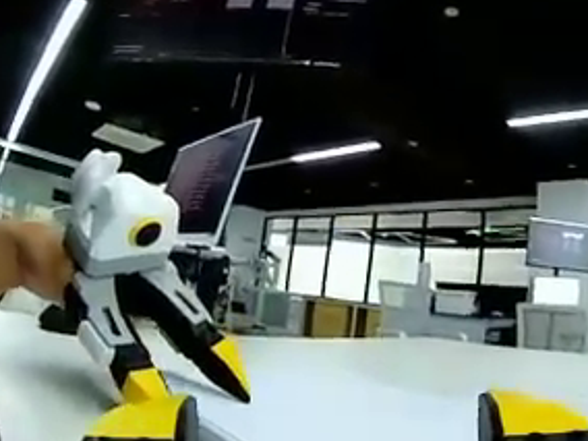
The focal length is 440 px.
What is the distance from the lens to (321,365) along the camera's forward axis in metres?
0.611

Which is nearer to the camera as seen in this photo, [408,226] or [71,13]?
[71,13]

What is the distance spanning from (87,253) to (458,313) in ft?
16.349

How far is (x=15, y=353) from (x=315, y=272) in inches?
214.97

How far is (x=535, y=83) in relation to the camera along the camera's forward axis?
10.066 feet

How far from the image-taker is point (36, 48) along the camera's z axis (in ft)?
11.560

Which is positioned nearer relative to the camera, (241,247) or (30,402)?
(30,402)

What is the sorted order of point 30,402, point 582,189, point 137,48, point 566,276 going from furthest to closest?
point 582,189 → point 566,276 → point 137,48 → point 30,402

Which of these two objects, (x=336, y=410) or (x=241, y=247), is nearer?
(x=336, y=410)

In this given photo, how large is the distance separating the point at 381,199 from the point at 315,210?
90.6 cm

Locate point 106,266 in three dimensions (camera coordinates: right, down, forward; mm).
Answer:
(-131, 32, 284)

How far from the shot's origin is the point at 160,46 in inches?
33.94

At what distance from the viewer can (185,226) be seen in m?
0.812

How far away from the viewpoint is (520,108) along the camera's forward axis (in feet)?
11.418

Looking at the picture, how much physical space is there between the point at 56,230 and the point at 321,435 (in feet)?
0.779

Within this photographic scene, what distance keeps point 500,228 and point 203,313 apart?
5426mm

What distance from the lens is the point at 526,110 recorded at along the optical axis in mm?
3438

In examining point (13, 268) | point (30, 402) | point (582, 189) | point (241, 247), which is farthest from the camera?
point (241, 247)

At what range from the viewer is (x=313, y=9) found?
2.637 ft

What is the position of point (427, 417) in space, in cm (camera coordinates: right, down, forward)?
(10.3, 15.7, 31.0)

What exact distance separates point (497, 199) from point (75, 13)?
5.081m

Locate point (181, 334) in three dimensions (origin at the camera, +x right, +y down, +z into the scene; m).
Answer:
(-0.084, 0.084, 0.308)

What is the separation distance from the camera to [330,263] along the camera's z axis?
18.633 feet
